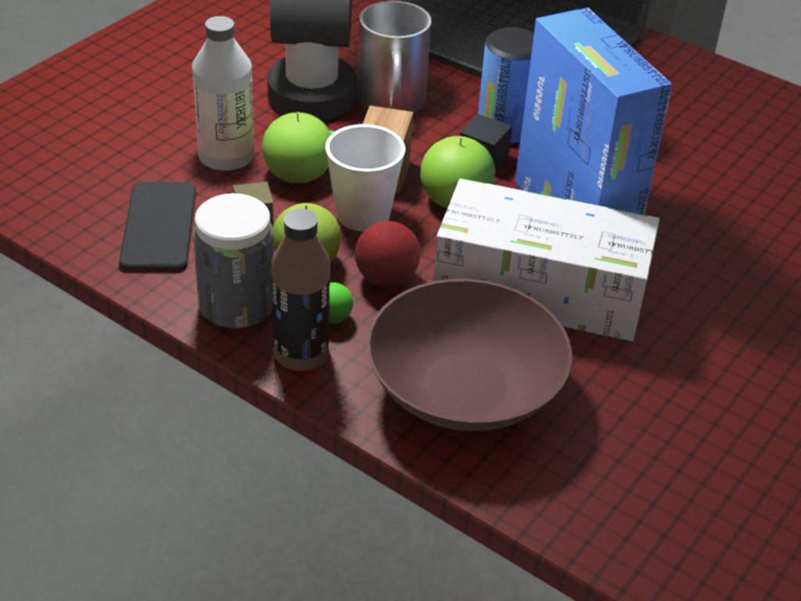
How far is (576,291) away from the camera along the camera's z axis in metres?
1.289

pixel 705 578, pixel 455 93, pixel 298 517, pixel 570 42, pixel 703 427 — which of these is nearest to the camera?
pixel 705 578

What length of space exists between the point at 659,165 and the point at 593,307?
31.0cm

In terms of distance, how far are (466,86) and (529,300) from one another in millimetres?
456

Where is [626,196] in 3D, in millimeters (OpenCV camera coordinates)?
(230, -106, 1353)

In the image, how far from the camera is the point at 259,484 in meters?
2.307

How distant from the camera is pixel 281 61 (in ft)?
5.247

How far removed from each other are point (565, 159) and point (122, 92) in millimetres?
560

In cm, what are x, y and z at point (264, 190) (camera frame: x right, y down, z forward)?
(-14.4, -11.7, 140.6)

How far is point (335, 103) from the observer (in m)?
1.557

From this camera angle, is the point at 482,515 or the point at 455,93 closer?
the point at 482,515

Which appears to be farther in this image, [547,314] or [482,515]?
[547,314]

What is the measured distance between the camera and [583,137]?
1.333m

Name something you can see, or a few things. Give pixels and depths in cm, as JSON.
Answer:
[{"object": "cup", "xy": [364, 187], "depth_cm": 137.0}, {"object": "bottle", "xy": [223, 98], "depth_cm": 142.7}]

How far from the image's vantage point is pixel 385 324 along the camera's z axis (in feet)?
4.114

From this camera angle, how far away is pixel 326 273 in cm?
119.9

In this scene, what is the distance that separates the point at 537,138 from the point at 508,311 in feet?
0.766

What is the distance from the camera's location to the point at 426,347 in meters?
1.280
